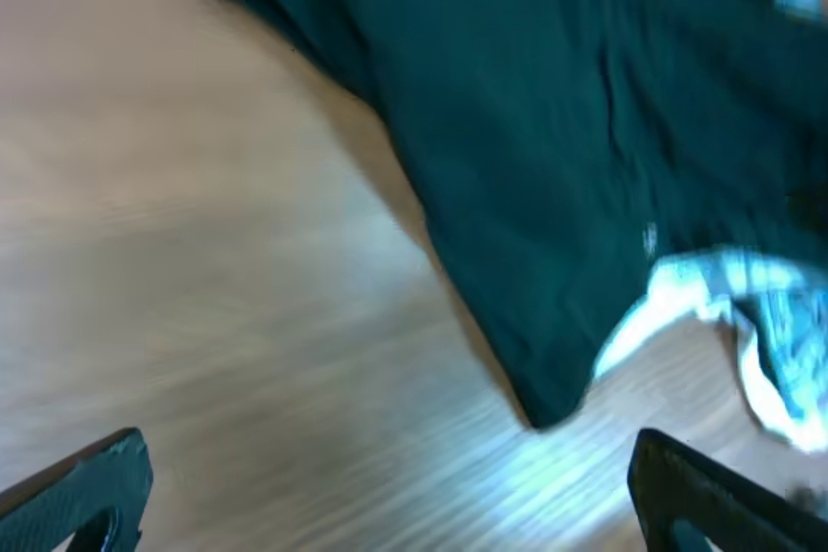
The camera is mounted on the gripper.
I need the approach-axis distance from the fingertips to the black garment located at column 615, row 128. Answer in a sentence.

Moving straight along its axis, the tool tip reaches the level of the black garment located at column 615, row 128 after 0.313 m.

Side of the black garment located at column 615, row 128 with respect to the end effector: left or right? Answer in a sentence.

For alignment with the black garment located at column 615, row 128, the direction of travel is right.

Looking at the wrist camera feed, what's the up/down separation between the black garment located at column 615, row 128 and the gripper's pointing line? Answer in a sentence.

The tool-frame vertical offset from the gripper line to the black garment located at column 615, row 128 comes out to 0.009 m up.

